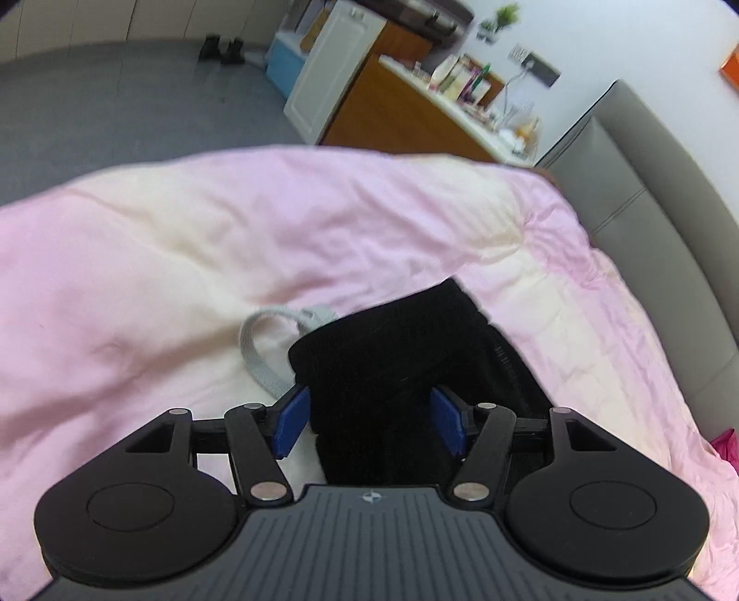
In three-dimensional space, how far apart are the spot at x=262, y=282 and the spot at x=269, y=189?
Roughly 88 mm.
Say the depth of the duvet located at x=185, y=278.
Roughly 204 mm.
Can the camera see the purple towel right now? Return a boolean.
False
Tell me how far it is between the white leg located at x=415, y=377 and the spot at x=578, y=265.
This photo doesn't show any white leg.
What's farther from the viewpoint: the spot at x=588, y=514 or the spot at x=205, y=94?
The spot at x=205, y=94.
Measure how far the spot at x=541, y=217 and the grey woven strap located at x=250, y=353 are from each other.
Roughly 608 mm.
